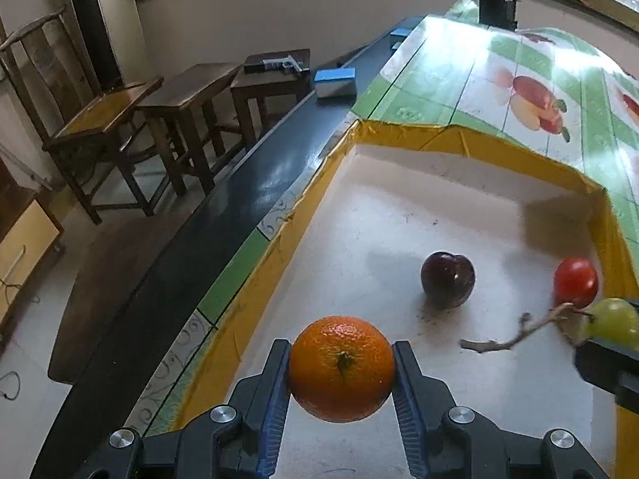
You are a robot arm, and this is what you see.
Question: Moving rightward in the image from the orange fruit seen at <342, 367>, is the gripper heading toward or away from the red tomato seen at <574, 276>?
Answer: toward

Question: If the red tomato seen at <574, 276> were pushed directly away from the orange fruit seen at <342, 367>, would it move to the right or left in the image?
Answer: right

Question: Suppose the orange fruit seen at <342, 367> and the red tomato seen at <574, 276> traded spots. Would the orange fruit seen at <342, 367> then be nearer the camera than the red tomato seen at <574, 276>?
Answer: no

